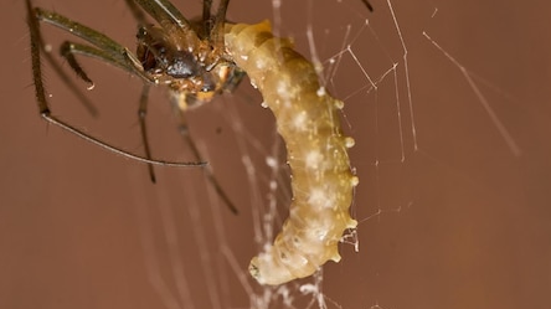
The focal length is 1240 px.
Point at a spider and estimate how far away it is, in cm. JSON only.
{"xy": [156, 44], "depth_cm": 5.3}
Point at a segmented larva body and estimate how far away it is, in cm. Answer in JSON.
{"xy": [302, 152], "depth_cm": 4.5}
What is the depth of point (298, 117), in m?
0.046
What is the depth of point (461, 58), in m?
0.051
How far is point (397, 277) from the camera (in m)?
0.049
